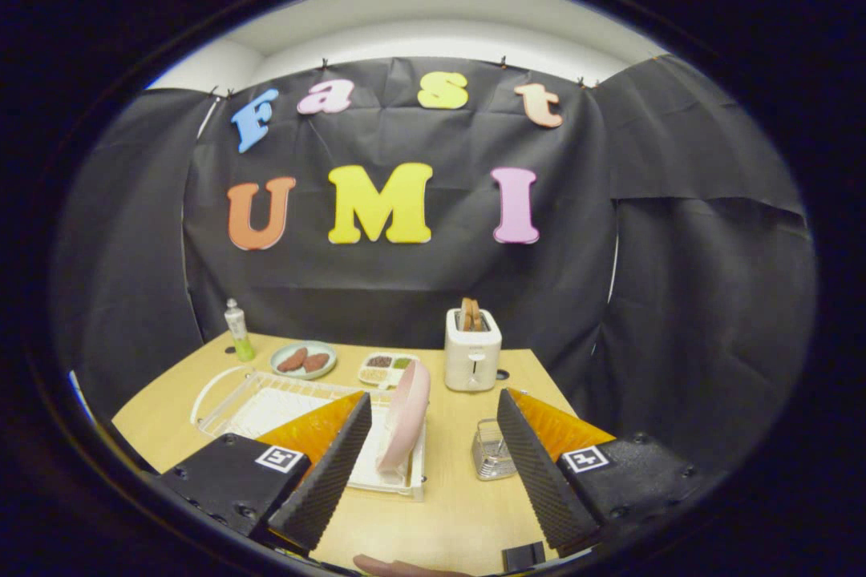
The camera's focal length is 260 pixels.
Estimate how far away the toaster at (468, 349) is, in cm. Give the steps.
True size: about 12.4 cm
Edges: (444, 349), (499, 349)
Apparent size = 499 - 444 = 55 px
Depth = focal length * true size / apparent size = 260 * 12.4 / 55 = 58.6 cm
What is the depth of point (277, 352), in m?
0.650
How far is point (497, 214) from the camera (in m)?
0.811
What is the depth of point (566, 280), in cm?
87.4
